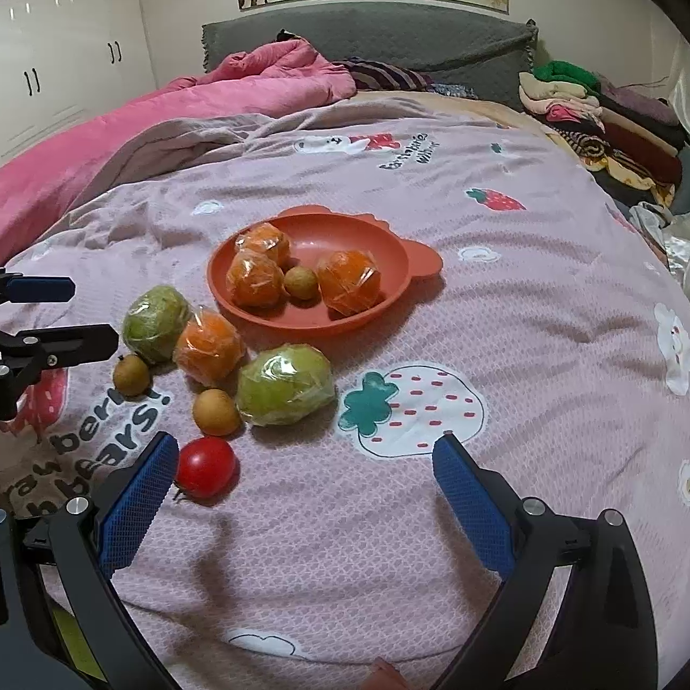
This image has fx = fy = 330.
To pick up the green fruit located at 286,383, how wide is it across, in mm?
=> Roughly 50 millimeters.
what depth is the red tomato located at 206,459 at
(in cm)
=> 14.2 centimeters from the camera.
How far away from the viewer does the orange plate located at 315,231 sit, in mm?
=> About 263 millimeters.
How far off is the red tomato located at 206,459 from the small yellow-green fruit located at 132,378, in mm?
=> Looks like 82 millimeters.
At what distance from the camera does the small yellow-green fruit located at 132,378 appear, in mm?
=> Looks like 184 millimeters.
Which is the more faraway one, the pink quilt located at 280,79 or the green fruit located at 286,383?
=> The pink quilt is farther.
